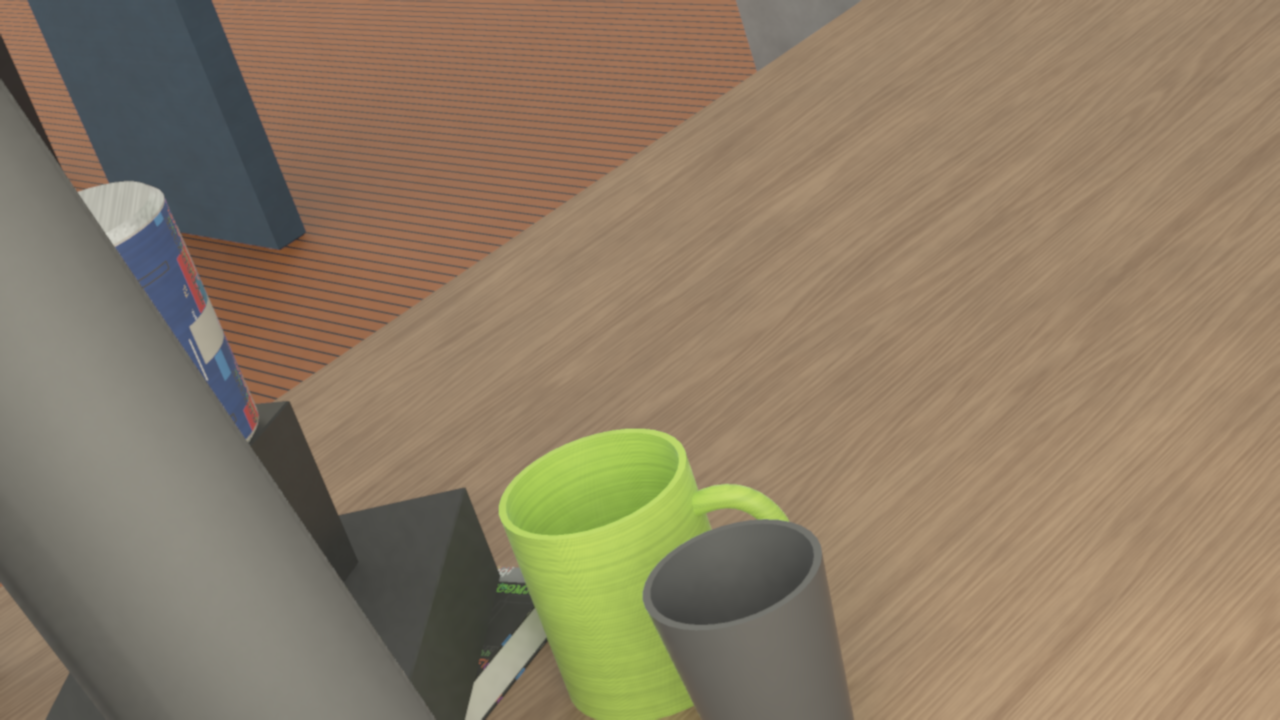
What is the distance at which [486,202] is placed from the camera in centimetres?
318.4

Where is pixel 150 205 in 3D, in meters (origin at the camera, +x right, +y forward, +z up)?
(-0.190, 0.864, 0.060)

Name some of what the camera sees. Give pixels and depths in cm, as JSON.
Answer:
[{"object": "mug", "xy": [611, 560], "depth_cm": 89.3}]

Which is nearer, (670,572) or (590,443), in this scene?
(670,572)

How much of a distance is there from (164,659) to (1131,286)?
0.70 metres

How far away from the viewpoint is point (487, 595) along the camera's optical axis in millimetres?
1001

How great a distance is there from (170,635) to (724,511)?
53.9 centimetres

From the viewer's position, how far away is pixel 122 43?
325.8 cm

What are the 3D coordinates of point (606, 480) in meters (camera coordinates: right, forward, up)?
(-0.015, 0.966, -0.052)

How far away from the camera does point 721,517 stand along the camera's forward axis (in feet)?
3.46

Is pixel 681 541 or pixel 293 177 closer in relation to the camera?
pixel 681 541

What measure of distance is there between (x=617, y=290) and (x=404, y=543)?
370 mm

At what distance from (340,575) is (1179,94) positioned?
625 mm

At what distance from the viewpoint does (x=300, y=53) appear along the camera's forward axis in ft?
13.53

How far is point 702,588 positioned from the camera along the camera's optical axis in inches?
33.28

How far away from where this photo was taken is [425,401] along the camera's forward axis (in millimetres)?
1260

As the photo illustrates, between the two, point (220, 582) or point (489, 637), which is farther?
point (489, 637)

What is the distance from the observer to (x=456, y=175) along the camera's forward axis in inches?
130.55
